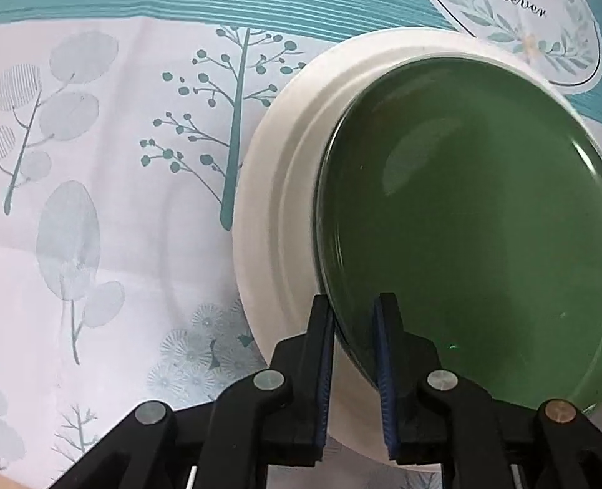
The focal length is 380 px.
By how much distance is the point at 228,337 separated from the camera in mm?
158

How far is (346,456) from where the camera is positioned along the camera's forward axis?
15.7cm

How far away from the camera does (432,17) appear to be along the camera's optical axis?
0.20 metres

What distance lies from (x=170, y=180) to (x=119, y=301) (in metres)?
0.06

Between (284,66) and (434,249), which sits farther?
(284,66)

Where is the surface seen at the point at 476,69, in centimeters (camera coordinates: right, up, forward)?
(8.3, 8.4, 15.7)

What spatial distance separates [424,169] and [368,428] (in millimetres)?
108

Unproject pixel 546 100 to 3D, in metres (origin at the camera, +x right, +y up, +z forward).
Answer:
(0.128, 0.074, 0.161)

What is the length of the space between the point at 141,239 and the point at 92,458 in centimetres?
11.3

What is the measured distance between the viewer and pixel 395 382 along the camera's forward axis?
3.14 inches

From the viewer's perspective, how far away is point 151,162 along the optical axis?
164 mm

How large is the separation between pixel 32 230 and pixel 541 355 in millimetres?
242

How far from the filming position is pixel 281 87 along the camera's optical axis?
0.18 meters

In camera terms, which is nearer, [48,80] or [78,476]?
[78,476]

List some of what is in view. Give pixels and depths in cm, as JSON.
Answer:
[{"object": "green plate", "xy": [475, 224], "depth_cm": 15.1}, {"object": "larger white plate", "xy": [282, 175], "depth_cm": 15.0}]

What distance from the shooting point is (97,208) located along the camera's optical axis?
157mm

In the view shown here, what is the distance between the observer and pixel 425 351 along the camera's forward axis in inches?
3.61

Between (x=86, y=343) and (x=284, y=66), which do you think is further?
(x=284, y=66)
